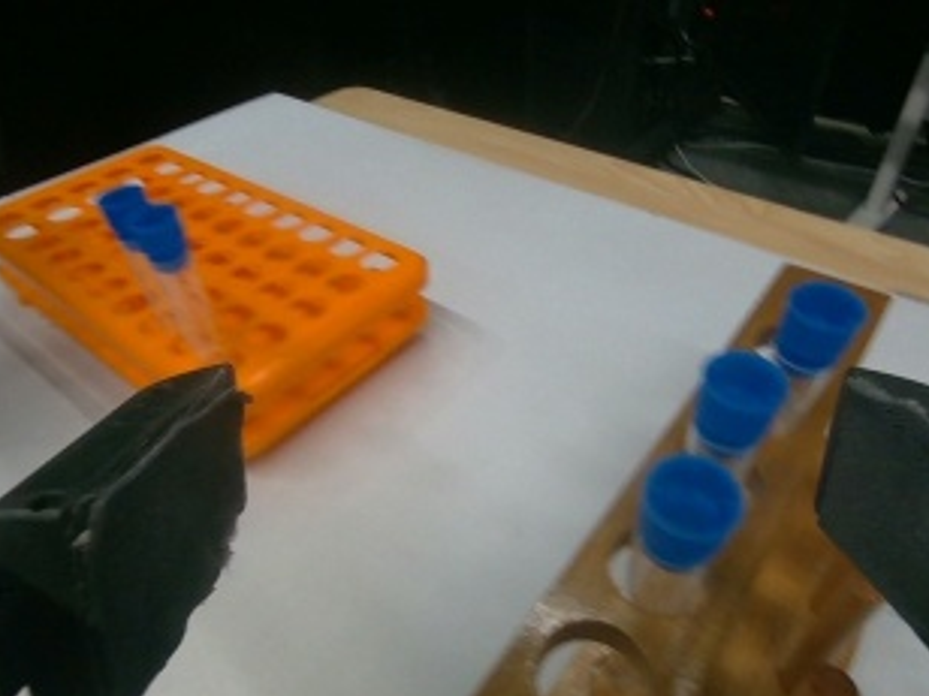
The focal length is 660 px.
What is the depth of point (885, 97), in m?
1.806
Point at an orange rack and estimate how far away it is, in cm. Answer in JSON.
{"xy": [312, 281], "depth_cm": 29.8}
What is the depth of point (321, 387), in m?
0.288
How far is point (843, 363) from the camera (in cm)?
18.8
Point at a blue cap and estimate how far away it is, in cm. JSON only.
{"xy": [692, 498], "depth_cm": 11.1}
